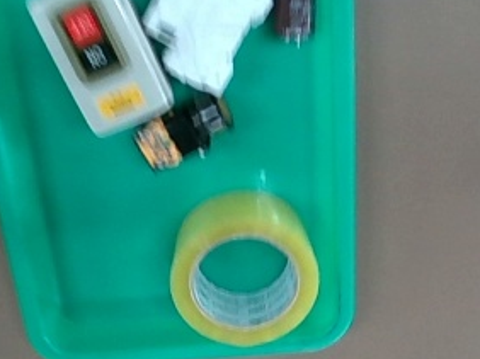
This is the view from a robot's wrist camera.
Question: To get the green tray located at column 91, row 220 out of the picture by the shortest sideways route, do I slide it right or left?
Answer: left

Question: Is it a mistake to think the green tray located at column 91, row 220 is smaller in real life than the tape?
Answer: yes

Question: If the robot must push one through a tight opening, which is the safer choice, the green tray located at column 91, row 220 or the tape?
Answer: the tape

